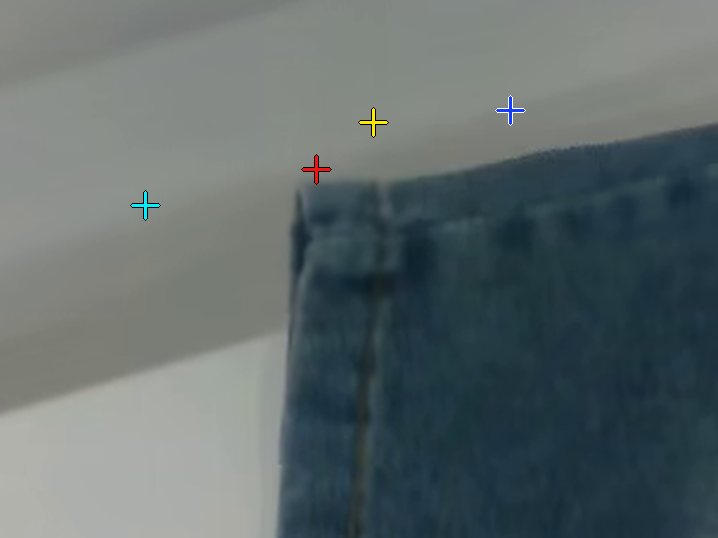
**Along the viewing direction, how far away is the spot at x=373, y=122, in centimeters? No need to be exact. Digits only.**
36

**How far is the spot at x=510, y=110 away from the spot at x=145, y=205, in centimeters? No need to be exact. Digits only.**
9

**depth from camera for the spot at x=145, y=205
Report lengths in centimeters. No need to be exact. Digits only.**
36

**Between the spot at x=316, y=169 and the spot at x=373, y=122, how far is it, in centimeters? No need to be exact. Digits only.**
2

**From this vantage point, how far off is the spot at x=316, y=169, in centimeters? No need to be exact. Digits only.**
35

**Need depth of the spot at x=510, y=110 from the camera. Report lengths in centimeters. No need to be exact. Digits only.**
36

